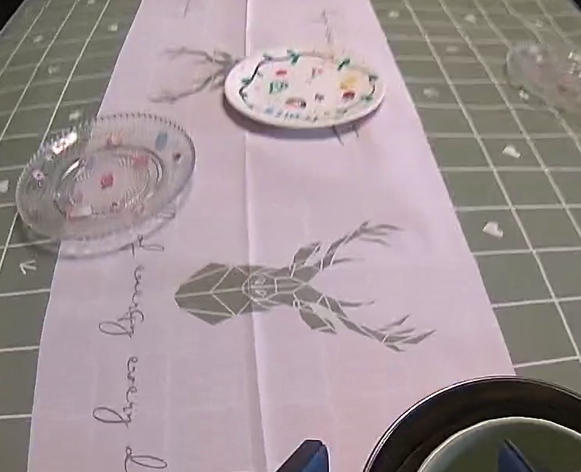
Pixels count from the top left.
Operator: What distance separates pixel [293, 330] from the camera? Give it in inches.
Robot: About 14.1 in
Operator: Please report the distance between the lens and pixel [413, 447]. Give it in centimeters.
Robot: About 20.5 cm
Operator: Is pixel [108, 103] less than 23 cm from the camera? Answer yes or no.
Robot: No
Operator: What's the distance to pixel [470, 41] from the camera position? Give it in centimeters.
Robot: About 64.2 cm
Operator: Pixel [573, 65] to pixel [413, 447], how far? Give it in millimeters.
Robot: About 574 mm
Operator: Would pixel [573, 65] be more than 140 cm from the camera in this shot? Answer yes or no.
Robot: No
